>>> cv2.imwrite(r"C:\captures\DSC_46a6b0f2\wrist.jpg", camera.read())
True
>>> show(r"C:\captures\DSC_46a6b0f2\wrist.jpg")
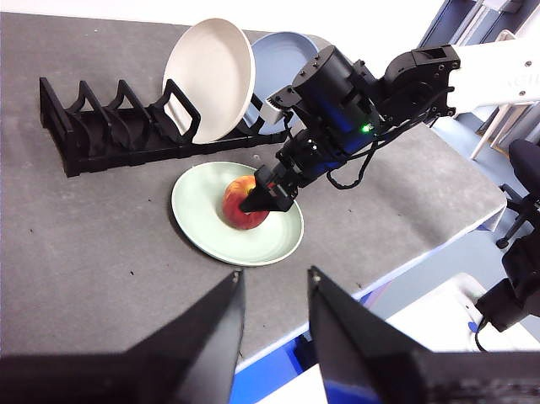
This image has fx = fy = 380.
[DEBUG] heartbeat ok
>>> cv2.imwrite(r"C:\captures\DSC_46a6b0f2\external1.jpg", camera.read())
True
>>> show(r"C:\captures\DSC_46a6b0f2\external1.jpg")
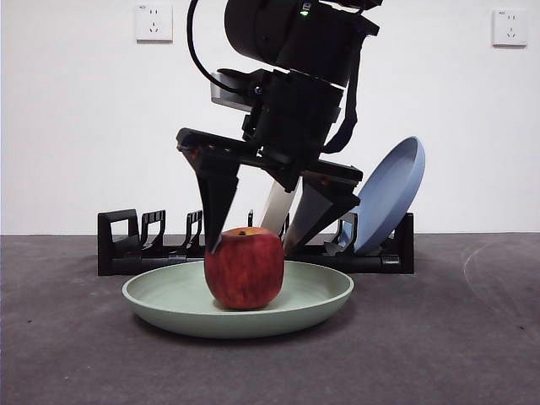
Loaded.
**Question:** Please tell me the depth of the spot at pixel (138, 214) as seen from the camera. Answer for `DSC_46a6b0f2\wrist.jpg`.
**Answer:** approx. 52 cm

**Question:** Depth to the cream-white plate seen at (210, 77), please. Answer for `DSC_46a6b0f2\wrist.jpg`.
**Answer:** approx. 64 cm

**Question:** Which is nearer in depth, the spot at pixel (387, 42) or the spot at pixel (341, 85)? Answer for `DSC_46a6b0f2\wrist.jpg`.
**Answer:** the spot at pixel (341, 85)

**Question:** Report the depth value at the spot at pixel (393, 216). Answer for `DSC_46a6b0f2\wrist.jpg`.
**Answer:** approx. 72 cm

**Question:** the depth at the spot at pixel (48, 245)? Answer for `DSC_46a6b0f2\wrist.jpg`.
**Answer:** approx. 44 cm

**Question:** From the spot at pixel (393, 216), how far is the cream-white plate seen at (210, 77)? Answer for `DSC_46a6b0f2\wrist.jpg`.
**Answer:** approx. 41 cm

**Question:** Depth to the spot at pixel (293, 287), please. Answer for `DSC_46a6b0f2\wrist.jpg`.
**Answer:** approx. 52 cm

